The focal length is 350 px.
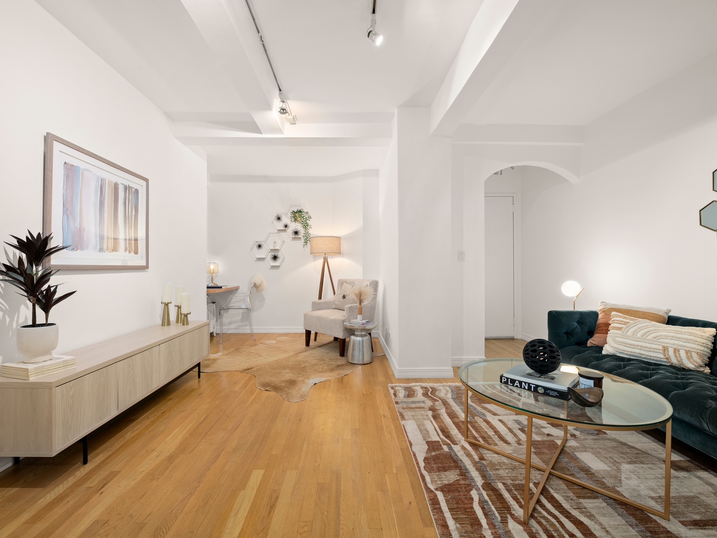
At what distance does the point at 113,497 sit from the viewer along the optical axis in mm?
1659

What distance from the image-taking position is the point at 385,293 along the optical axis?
4.64 metres

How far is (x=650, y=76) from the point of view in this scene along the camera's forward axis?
3.00 m

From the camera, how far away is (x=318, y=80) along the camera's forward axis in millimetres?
3021

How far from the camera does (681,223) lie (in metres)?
2.91

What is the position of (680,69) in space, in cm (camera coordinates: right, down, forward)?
(259, -161, 289)

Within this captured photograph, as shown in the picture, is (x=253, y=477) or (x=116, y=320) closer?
(x=253, y=477)

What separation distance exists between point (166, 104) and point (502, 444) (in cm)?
405

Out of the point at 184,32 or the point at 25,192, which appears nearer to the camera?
the point at 25,192

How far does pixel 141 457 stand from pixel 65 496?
397 millimetres

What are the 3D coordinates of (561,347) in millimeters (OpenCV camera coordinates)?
(1793, 696, 3157)

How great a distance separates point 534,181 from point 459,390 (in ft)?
11.0

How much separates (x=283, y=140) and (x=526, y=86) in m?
2.42

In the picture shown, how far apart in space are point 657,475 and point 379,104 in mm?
3418

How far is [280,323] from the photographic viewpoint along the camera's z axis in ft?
19.4

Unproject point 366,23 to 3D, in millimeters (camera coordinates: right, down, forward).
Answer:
(48, -1620, 2320)

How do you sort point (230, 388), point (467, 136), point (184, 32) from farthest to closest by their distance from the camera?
point (467, 136) → point (230, 388) → point (184, 32)

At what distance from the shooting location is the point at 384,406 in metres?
2.79

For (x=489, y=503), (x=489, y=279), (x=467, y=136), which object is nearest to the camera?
(x=489, y=503)

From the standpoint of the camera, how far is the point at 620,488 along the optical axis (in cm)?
174

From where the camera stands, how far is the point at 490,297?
529 centimetres

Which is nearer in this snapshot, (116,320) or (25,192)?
(25,192)

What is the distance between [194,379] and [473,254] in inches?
127
